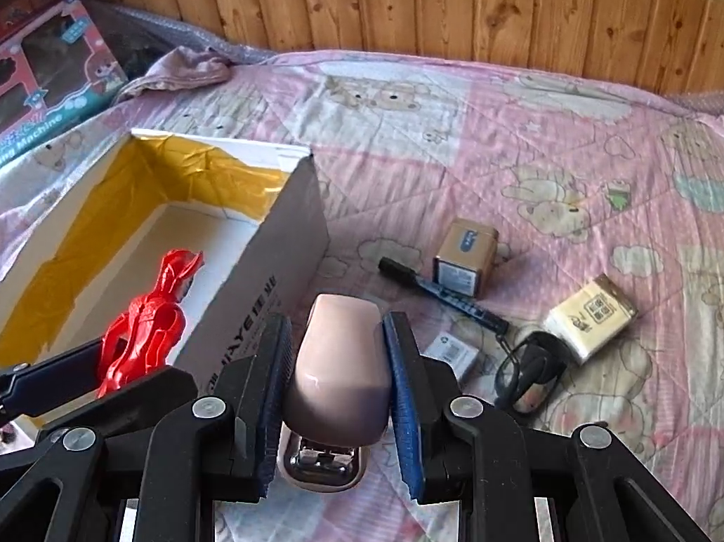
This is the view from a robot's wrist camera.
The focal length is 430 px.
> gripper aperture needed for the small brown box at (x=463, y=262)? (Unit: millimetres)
47 millimetres
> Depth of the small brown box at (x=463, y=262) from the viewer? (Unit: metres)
0.352 metres
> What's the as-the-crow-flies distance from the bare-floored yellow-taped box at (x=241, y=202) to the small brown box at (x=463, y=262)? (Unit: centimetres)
23.8 centimetres
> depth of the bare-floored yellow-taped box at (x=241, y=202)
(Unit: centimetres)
45.6 centimetres
